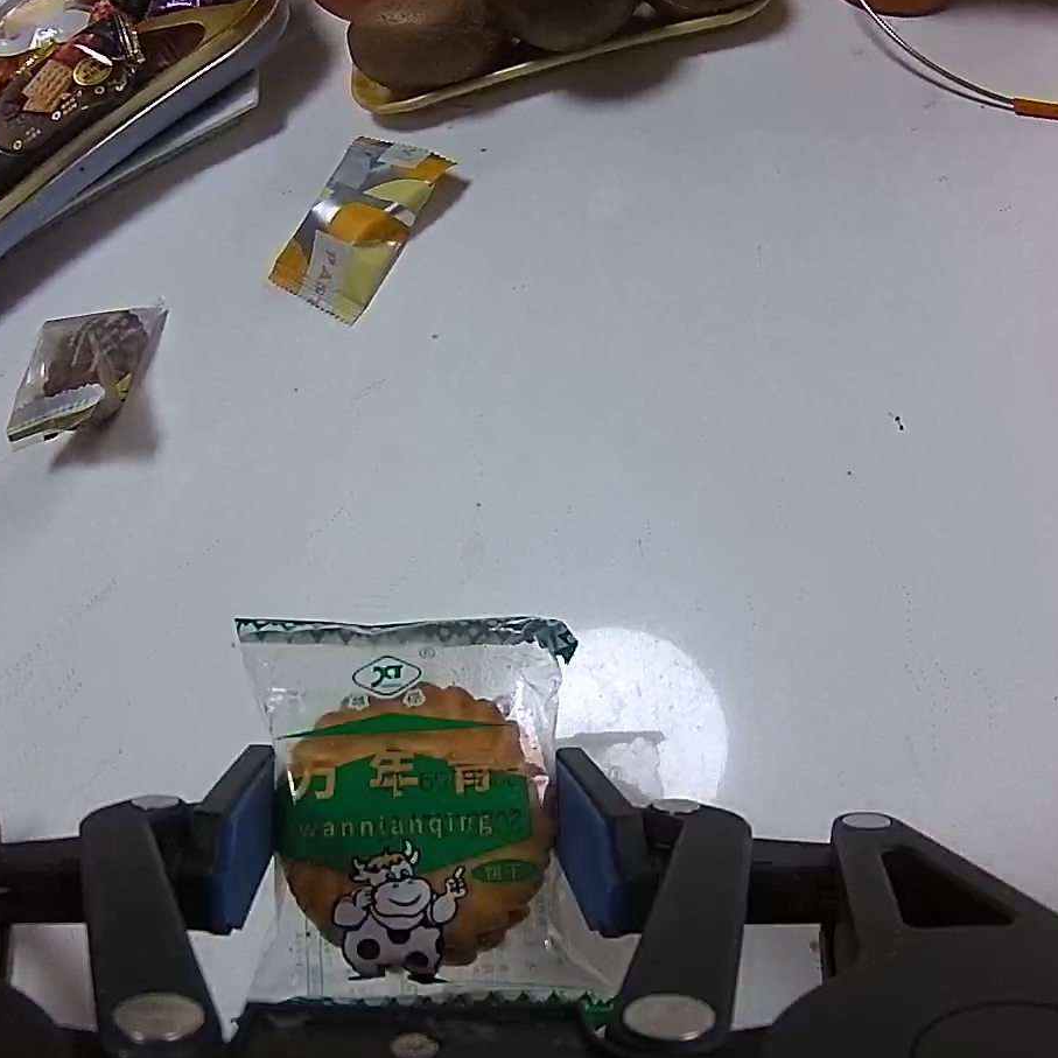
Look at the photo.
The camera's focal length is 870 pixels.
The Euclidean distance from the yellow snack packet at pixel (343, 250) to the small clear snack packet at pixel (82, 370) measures 0.111 m.
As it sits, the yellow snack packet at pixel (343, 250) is 0.018 m tall.
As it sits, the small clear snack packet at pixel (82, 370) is 0.038 m tall.
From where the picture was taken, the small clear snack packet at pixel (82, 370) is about 0.316 m away.
